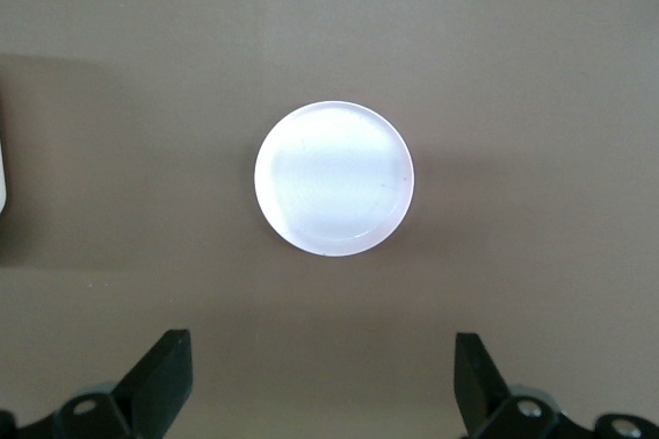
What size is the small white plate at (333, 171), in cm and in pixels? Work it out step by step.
Real size ≈ 18.6 cm
Edges: (254, 178), (413, 178)
Size in pixels = 413 − 254 = 159 px
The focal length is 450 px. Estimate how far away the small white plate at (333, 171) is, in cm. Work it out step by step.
Depth = focal length × real size / size in pixels = 450 × 18.6 / 159 = 52.6 cm
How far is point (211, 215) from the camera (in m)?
0.552
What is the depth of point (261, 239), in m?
0.558
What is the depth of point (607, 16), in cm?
50.2
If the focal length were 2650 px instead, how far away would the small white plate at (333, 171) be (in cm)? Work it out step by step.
Depth = focal length × real size / size in pixels = 2650 × 18.6 / 159 = 310.0 cm
